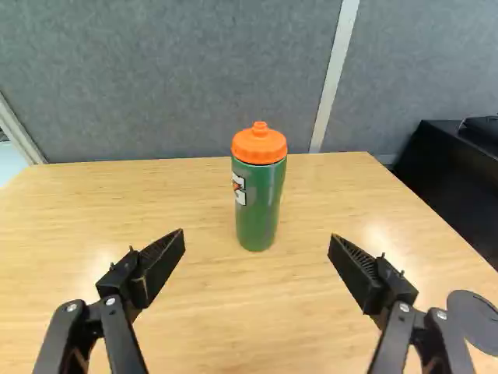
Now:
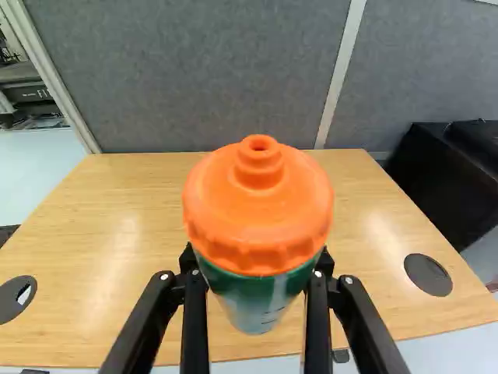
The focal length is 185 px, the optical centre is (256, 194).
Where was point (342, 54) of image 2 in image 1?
[340, 35]
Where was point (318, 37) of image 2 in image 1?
[310, 12]
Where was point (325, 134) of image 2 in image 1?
[321, 135]
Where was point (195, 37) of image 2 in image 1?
[152, 9]
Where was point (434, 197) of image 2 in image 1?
[454, 207]
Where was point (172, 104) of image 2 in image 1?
[129, 99]
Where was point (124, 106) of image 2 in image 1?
[68, 102]
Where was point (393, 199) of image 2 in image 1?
[413, 213]
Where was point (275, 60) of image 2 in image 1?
[257, 41]
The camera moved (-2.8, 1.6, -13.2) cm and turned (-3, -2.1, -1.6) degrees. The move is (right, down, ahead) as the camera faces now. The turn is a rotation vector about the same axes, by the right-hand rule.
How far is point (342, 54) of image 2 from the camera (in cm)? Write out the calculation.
In image 1: (340, 35)
Lens distortion: small
Corrected for the turn = (340, 35) rotated by (3, 2.1, 1.6) degrees = (358, 17)
Shift in y = 17 - 54 = -37 px
Pixels from centre = 17 - 194 = -177 px
Depth = (focal length × move down - pixels from centre × move ahead) / shift = (185 × 1.6 - (-177) × (-13.2)) / (-37) = (296 - 2336.4) / (-37) = -2040.4 / (-37) = 55.1 cm
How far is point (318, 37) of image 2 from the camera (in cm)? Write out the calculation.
In image 1: (310, 12)
Lens distortion: small
Corrected for the turn = (310, 12) rotated by (3, 2.1, 1.6) degrees = (326, -9)
Shift in y = -9 - 37 = -46 px
Pixels from centre = -9 - 194 = -203 px
Depth = (focal length × move down - pixels from centre × move ahead) / shift = (185 × 1.6 - (-203) × (-13.2)) / (-46) = (296 - 2679.6) / (-46) = -2383.6 / (-46) = 51.8 cm
